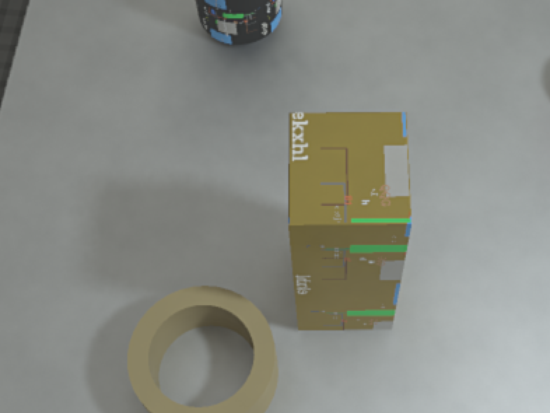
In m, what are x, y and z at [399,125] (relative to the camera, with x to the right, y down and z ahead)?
(0.076, -0.050, 0.595)

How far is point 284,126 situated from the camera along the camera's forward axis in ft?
2.718

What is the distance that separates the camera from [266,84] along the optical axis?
2.780ft

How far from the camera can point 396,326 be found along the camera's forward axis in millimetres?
747

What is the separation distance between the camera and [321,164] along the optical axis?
0.586 m

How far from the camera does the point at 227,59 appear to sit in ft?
2.822

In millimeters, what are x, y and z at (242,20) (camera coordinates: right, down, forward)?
(-27, -157, 828)

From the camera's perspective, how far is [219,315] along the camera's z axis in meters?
0.730

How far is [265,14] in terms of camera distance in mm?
834

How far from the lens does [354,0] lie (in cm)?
88.1
